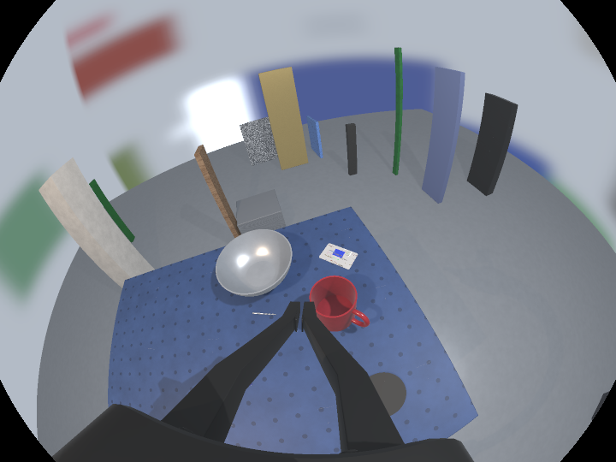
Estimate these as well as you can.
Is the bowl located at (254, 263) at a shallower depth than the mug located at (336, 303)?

Nope.

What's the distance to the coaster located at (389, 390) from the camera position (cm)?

28.8 cm.

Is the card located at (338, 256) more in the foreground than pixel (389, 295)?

Nope.

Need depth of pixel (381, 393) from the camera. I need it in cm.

28.8 cm.

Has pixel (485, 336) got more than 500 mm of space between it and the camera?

Yep.

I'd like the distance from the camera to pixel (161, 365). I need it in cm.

35.8 cm.

